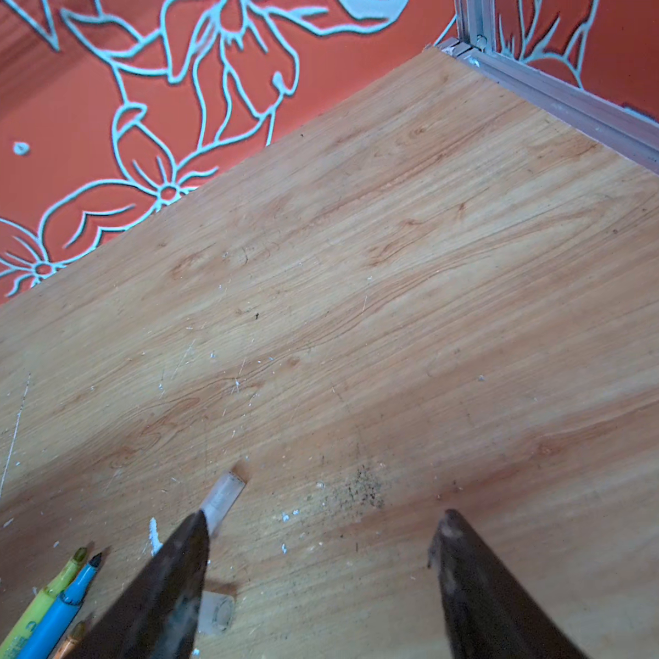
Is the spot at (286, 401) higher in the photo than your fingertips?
Yes.
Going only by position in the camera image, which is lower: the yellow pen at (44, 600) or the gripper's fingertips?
The yellow pen at (44, 600) is lower in the camera image.
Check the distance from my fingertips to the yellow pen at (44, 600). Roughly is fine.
The fingertips are 24 centimetres from the yellow pen at (44, 600).
